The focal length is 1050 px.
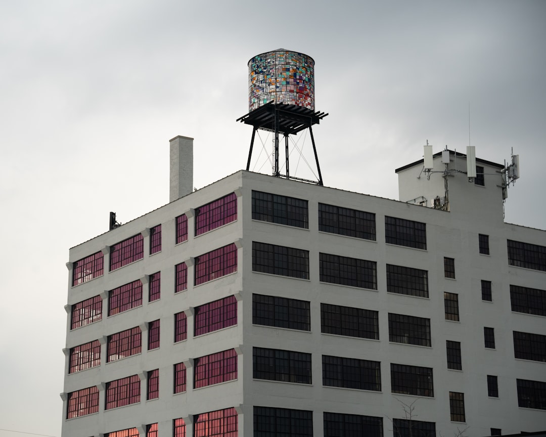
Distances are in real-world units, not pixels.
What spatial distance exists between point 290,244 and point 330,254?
11.7ft

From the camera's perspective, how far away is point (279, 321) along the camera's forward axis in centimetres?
7500

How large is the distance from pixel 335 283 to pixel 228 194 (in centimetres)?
1043

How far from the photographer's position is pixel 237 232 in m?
75.2

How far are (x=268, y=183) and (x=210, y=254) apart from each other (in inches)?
272

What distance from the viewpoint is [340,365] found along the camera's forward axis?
76875 millimetres

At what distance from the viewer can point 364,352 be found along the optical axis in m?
78.2

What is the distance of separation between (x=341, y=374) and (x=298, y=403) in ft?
14.9

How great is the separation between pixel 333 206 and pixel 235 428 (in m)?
18.7

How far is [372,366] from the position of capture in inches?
3093

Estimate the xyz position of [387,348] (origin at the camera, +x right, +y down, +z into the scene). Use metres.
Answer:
(8.66, 9.88, 79.38)

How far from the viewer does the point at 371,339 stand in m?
79.0

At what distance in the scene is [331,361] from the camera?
251ft

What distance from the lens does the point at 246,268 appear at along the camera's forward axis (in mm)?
74438

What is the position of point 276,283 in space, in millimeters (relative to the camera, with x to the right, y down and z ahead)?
(274, 4688, 75438)

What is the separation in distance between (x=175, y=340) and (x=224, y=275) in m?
7.66

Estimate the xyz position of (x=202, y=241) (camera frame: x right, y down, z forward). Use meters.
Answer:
(-5.31, 1.73, 78.75)

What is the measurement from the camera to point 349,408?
76.3 m
